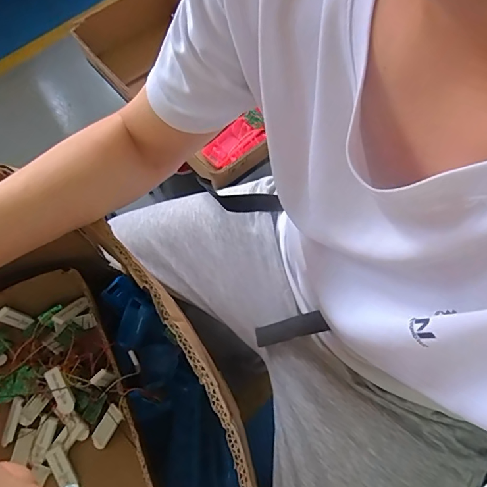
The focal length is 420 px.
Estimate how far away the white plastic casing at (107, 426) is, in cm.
52.9
